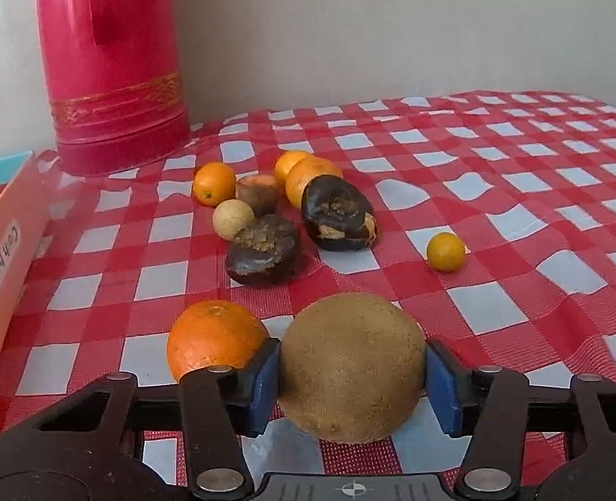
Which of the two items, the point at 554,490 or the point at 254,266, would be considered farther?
the point at 254,266

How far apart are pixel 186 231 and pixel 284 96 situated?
30.8cm

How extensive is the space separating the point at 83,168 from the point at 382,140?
0.941 feet

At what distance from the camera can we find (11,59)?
44.4 centimetres

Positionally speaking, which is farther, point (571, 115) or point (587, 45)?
point (587, 45)

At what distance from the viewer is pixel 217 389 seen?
95mm

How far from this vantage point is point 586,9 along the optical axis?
53.0 cm

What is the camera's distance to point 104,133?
0.379m

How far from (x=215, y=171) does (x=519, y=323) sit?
8.52 inches

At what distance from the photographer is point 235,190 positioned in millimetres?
312

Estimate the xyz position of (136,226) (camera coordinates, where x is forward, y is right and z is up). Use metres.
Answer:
(0.305, -0.121, 0.016)

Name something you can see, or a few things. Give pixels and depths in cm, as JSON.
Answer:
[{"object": "brown round fruit", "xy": [352, 366], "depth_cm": 12.7}, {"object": "orange", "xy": [215, 338], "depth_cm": 16.0}]

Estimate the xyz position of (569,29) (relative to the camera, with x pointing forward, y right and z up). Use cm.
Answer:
(54.5, 38.7, 33.5)

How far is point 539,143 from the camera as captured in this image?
39.4cm

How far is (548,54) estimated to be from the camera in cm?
56.2

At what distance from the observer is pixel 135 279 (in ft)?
0.819

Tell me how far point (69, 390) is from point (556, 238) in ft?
0.874

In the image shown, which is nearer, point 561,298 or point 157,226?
point 561,298
